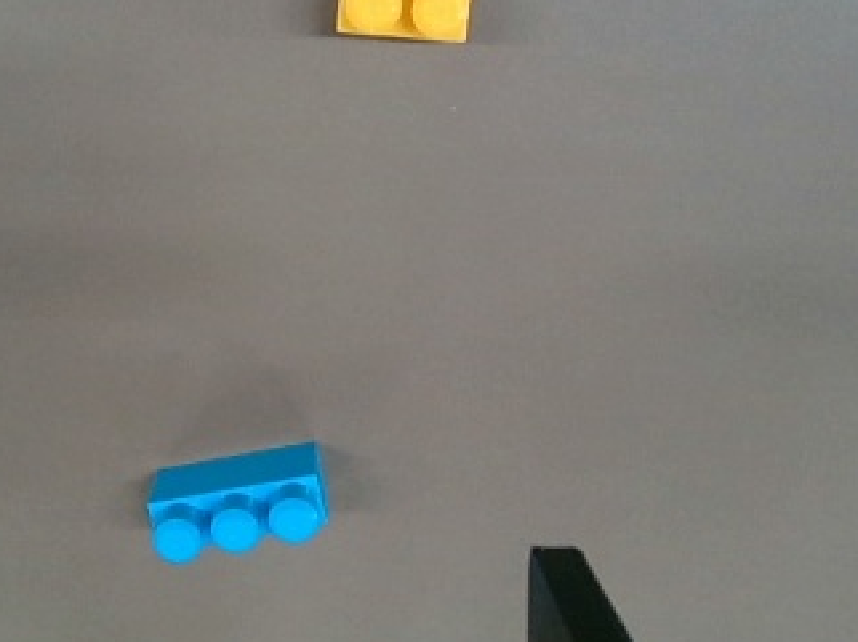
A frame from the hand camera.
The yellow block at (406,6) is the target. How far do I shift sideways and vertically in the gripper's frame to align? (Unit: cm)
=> The gripper should go 6.3 cm to the right and 11.5 cm up.
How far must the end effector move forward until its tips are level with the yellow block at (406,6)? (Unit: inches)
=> Around 13.4 in forward.
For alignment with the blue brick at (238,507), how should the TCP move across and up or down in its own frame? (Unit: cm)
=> In the end effector's frame, pointing the fingers straight at the blue brick at (238,507) calls for a shift of 2.0 cm to the left and 14.6 cm down.
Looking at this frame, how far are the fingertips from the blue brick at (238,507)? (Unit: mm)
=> That's about 402 mm.
